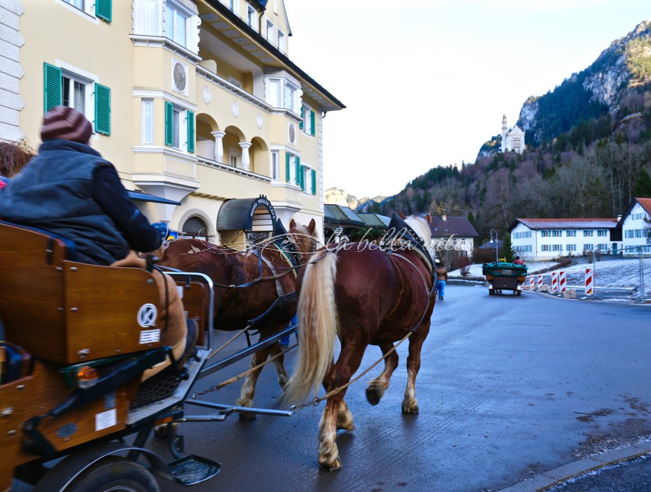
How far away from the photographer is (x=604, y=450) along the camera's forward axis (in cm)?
419

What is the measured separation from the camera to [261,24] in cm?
2264

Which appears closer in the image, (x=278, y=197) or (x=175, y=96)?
(x=175, y=96)

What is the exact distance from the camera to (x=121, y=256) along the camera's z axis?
265cm

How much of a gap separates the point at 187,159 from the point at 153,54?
9.94 ft

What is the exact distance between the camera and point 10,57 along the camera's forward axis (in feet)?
34.6

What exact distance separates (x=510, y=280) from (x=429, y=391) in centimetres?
1961

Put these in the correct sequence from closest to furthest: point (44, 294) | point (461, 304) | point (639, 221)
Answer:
point (44, 294) < point (461, 304) < point (639, 221)

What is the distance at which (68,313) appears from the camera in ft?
7.20

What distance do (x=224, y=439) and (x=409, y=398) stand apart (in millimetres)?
1902

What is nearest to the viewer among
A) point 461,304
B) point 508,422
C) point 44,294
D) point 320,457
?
point 44,294

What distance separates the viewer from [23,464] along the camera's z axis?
7.48 feet

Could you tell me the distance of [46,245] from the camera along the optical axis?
2.21 meters

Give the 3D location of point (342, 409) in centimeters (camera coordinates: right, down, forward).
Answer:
(15, 148, 458)

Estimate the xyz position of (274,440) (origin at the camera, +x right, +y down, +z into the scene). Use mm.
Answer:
(-460, 1745, 4543)

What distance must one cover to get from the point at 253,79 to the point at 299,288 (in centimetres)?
1890

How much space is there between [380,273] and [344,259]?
1.08 feet

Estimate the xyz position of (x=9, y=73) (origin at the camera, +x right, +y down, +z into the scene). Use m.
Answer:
(-6.57, -3.59, 10.51)

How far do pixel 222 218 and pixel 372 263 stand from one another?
13724 millimetres

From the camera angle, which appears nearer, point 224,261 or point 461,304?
point 224,261

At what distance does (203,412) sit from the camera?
17.9 feet

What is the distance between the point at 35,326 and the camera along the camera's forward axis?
2.29 m
